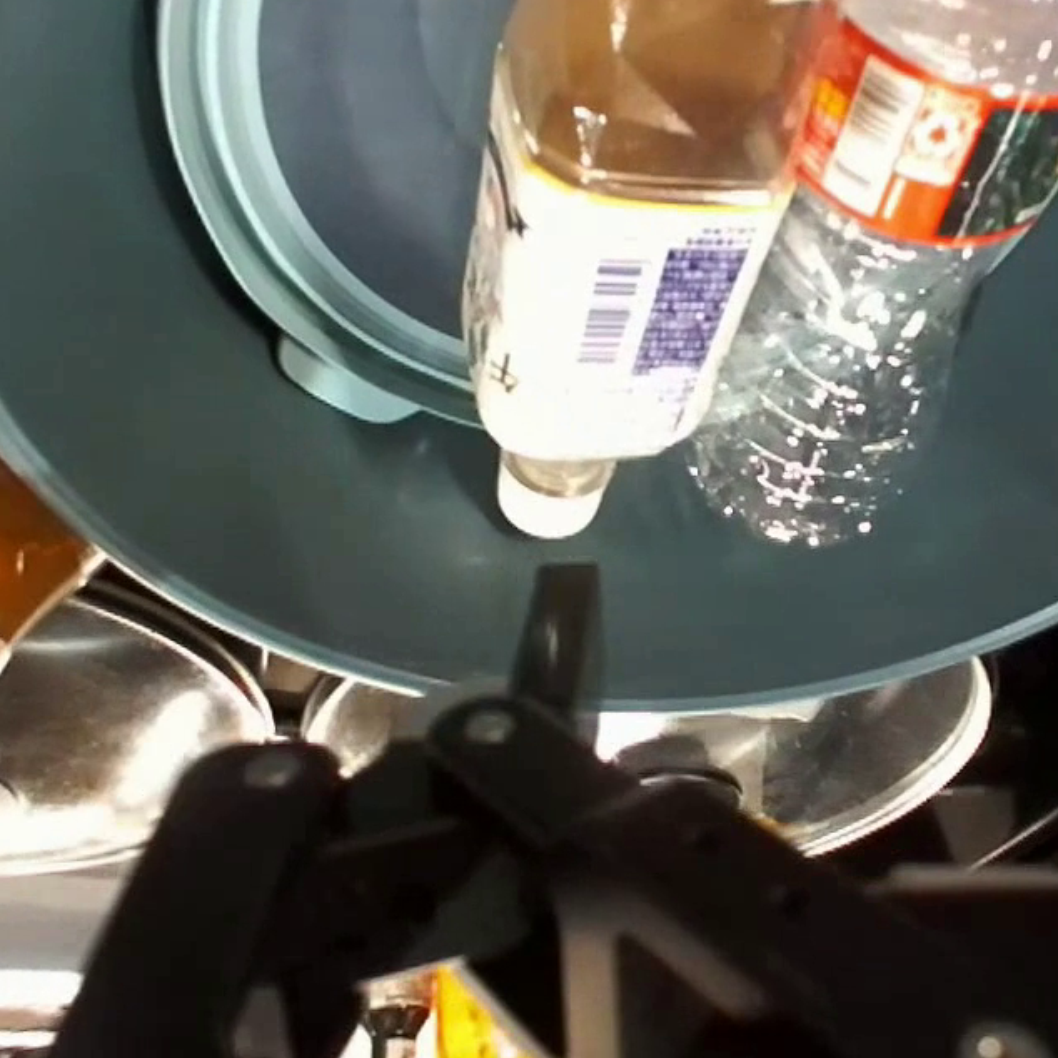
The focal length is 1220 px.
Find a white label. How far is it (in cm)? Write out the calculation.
Location: (611, 277)
Endpoints: (471, 248), (724, 352)
Apparent span = sqrt((724 - 471)^2 + (352 - 248)^2) = 274 px
True span: about 6.1 cm
Distance from the camera = focal length * true span / apparent span = 1220 * 6.1 / 274 = 27.2 cm
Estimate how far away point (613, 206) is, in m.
0.234
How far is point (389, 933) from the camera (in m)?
0.113
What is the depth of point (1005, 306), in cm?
34.1
